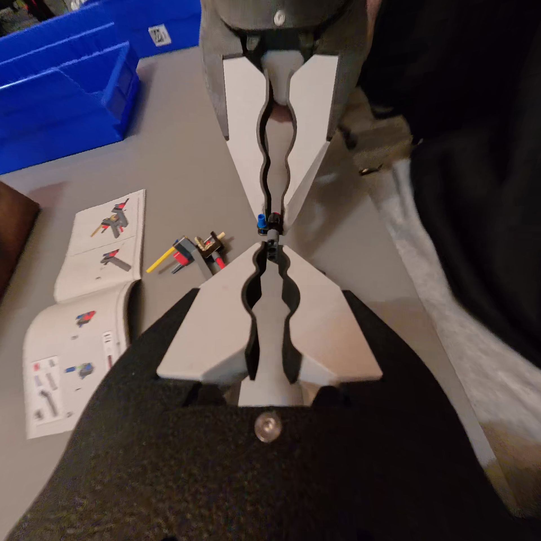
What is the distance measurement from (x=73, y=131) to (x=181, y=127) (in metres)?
0.164

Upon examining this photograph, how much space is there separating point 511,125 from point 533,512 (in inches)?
11.48

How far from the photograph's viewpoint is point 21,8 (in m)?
2.882

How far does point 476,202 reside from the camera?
7.74 inches

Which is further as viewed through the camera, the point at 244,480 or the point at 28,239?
the point at 28,239

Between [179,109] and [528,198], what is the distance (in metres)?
0.454

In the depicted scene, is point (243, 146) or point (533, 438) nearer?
point (243, 146)

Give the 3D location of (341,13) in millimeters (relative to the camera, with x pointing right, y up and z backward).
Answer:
(37, 133, -117)

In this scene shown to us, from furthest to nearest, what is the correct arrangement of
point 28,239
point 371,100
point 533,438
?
point 28,239, point 371,100, point 533,438

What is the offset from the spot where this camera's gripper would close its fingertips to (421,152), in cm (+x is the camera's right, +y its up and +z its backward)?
(17.8, 12.5, -11.5)

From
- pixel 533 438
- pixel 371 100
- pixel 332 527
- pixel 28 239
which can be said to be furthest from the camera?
pixel 28 239

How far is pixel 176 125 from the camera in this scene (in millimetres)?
360

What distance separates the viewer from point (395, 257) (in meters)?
0.202

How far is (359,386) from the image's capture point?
0.203 ft

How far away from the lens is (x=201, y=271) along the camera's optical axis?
9.34 inches

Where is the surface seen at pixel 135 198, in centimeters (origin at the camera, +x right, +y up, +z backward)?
(-18.0, 9.6, -30.3)

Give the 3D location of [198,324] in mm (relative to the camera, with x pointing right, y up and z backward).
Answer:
(-25, -19, -80)

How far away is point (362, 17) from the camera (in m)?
0.117

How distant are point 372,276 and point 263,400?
5.39 inches

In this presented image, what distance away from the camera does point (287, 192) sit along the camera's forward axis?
0.484 ft

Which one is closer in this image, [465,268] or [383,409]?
[383,409]

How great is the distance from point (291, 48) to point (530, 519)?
0.311 m

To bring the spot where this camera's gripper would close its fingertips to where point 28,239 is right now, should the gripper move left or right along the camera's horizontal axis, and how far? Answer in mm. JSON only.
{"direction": "left", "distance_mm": 334}

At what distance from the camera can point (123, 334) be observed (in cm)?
20.5

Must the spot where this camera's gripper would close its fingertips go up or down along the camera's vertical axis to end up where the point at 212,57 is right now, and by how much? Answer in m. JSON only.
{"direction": "up", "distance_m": 0.107}

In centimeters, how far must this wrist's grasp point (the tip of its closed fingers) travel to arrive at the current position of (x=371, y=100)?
23.7
